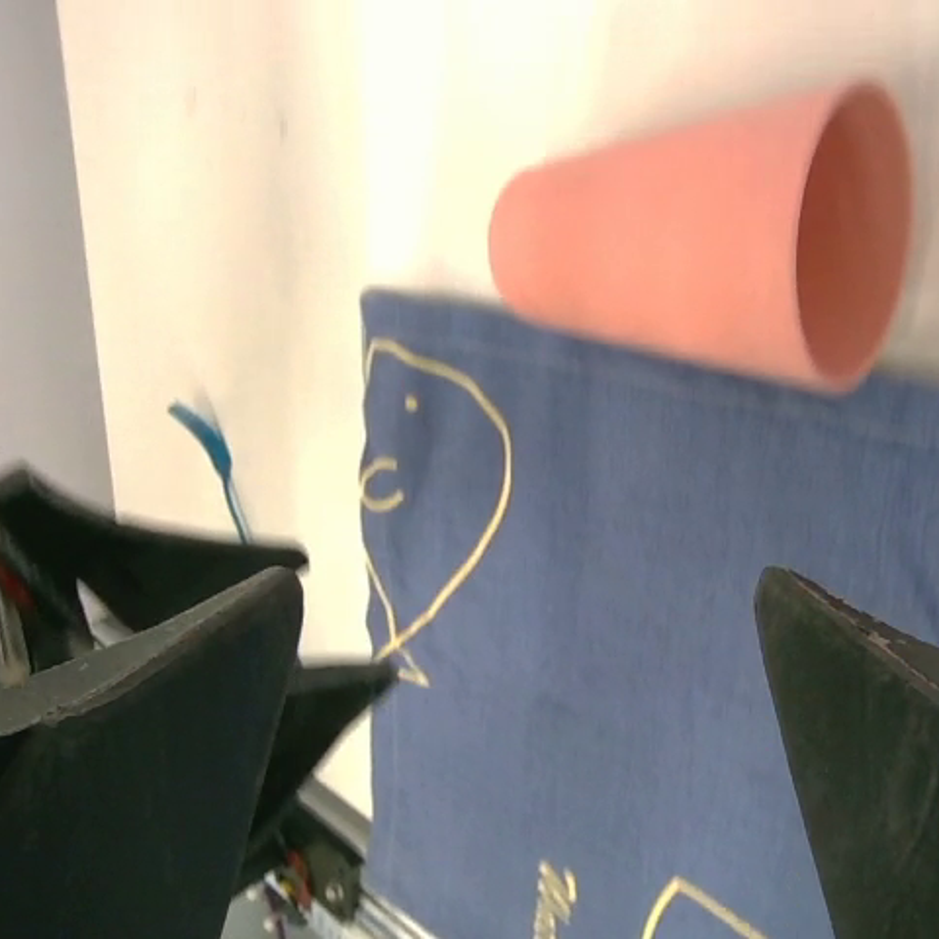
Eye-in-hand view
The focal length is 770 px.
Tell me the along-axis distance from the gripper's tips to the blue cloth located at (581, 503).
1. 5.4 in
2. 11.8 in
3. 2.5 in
1. 5.4 in
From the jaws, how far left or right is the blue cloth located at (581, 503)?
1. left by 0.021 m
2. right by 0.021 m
2. right by 0.021 m
